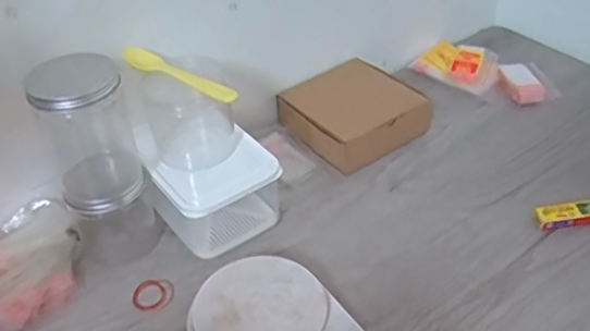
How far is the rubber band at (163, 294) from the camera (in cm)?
69.0
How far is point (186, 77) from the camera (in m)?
0.66
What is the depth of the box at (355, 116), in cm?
88.6
